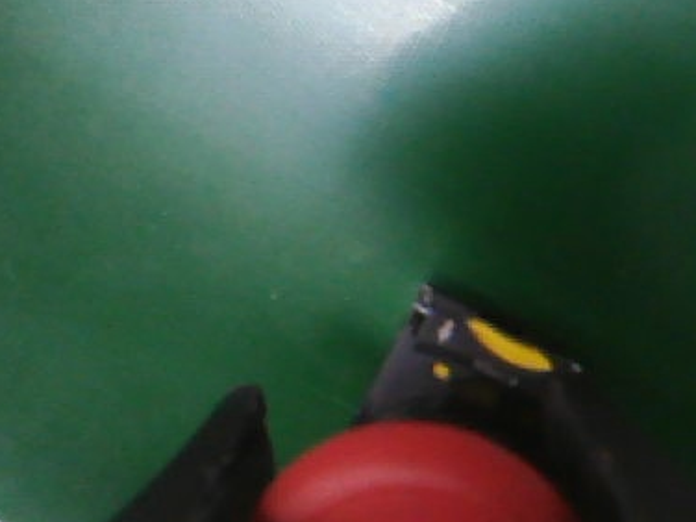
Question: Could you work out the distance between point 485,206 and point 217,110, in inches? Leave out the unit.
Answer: 2.0

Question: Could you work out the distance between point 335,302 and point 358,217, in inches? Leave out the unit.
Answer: 0.6

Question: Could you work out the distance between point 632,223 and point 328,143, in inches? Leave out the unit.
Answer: 2.2

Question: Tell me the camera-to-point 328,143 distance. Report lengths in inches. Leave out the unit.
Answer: 6.3

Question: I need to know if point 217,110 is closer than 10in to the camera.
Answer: yes

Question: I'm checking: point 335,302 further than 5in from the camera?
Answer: yes

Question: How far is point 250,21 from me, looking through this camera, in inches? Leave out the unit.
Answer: 6.3

